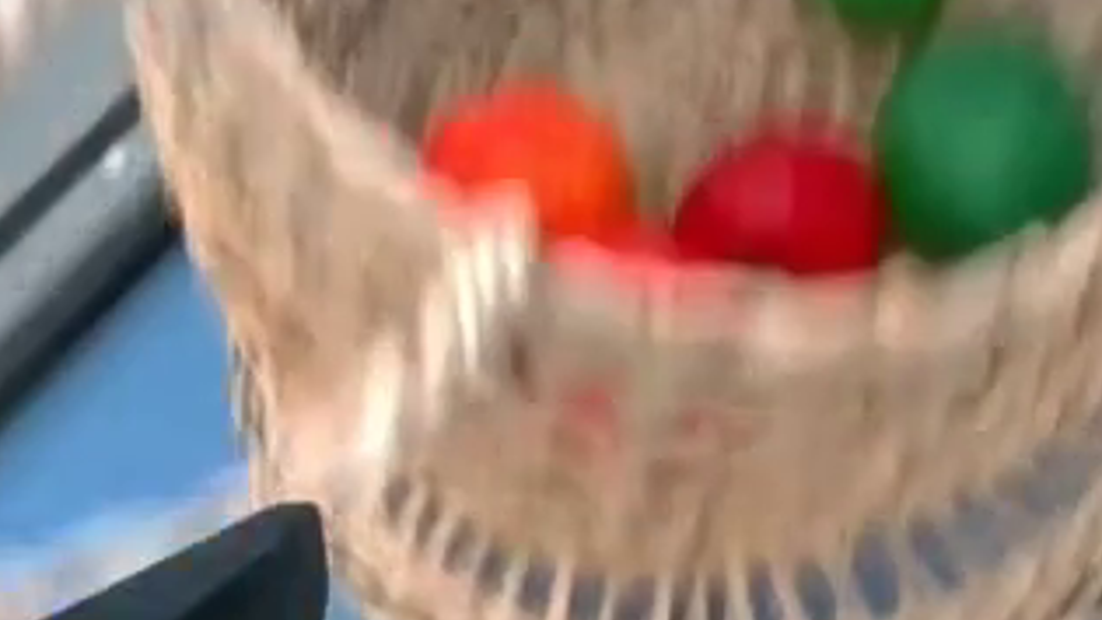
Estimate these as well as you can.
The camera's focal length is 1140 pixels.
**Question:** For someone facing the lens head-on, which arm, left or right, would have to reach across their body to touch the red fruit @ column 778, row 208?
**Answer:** right

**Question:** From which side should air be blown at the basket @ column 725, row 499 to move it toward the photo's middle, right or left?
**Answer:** right

